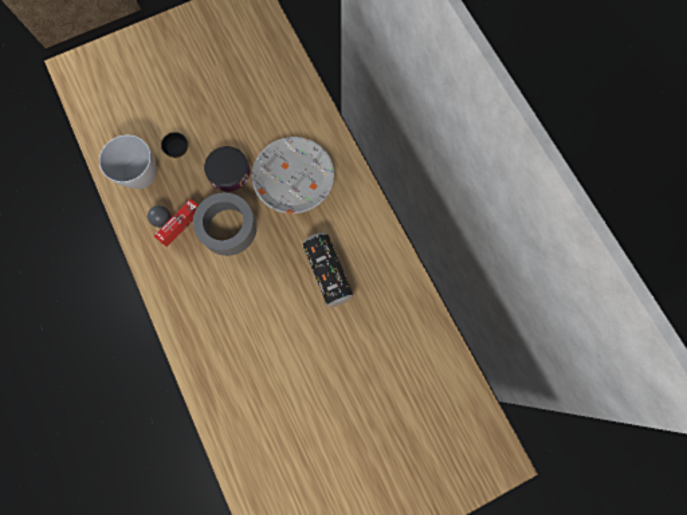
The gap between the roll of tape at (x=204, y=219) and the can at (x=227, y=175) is 0.018m.
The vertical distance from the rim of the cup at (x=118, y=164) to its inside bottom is 0.069m.
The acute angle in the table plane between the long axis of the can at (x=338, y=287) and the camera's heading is 23°.
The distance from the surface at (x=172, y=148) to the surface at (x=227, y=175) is 0.145m.
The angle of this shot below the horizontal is 77°.
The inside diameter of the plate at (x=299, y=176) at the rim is 0.154m.
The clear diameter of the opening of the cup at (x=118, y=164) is 0.092m.
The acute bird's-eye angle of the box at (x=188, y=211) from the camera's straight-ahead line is 40°.
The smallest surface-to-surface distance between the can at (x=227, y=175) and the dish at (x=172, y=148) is 0.051m.
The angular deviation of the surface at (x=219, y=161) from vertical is 90°.
